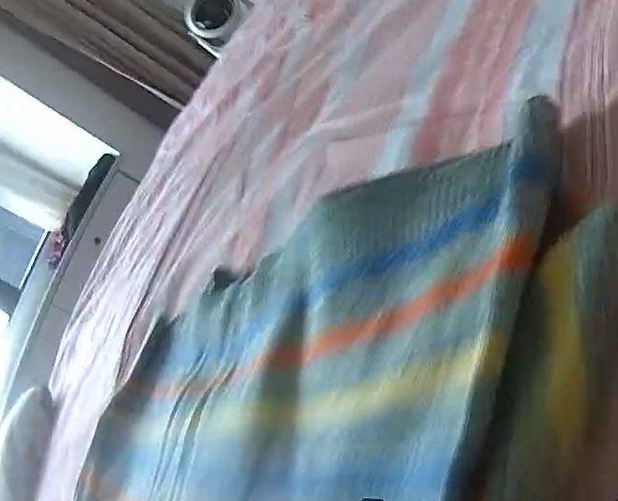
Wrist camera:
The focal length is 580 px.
**Question:** What is the range offset of the spot at [289, 218] behind the spot at [435, 462]?
A: 0.217 meters
B: 0.308 meters
**Answer:** A

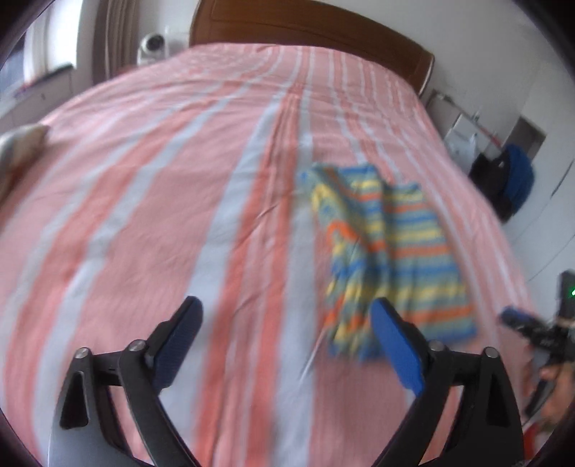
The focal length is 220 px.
**Question:** What is the range offset of the spot at [384, 80] behind the spot at [224, 392]?
A: 0.910 meters
B: 2.523 meters
C: 1.515 meters
D: 4.202 meters
**Answer:** A

